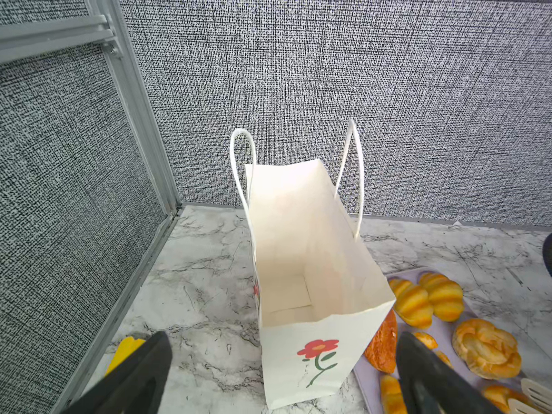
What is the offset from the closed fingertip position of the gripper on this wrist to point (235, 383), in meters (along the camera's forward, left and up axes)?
(0.268, 0.066, -0.208)

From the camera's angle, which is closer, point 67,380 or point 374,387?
point 374,387

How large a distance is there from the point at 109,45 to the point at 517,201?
3.305 ft

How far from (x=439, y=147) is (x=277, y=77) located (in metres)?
0.410

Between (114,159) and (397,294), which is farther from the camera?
(114,159)

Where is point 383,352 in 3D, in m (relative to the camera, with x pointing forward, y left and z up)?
(0.363, -0.174, -0.220)

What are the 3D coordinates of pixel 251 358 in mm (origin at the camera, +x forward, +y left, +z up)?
(385, 41, -240)

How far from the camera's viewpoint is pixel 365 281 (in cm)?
21.4

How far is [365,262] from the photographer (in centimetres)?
20.8

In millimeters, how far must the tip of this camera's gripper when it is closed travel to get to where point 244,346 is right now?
357

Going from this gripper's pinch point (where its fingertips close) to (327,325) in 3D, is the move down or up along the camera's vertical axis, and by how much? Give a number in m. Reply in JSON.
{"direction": "down", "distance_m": 0.031}

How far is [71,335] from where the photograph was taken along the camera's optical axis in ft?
1.336

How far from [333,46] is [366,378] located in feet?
1.814

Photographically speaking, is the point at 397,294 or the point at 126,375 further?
the point at 397,294

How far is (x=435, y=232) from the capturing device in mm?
601

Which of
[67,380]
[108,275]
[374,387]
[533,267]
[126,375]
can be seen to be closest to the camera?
[126,375]

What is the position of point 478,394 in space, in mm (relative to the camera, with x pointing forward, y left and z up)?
(61, -55, -48)

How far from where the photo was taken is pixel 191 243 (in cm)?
56.4

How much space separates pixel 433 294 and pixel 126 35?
0.749 m

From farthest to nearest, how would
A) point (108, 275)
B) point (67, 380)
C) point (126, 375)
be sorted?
1. point (108, 275)
2. point (67, 380)
3. point (126, 375)

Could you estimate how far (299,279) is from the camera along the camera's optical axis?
0.487 meters

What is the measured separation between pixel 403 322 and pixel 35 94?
688 mm

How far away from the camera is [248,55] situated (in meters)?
0.467

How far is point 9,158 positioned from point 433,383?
1.575ft

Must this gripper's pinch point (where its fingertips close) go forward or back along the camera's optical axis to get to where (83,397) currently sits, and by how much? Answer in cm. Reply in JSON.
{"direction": "back", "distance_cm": 3.1}

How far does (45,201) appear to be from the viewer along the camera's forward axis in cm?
35.8

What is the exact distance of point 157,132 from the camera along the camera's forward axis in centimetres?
57.5
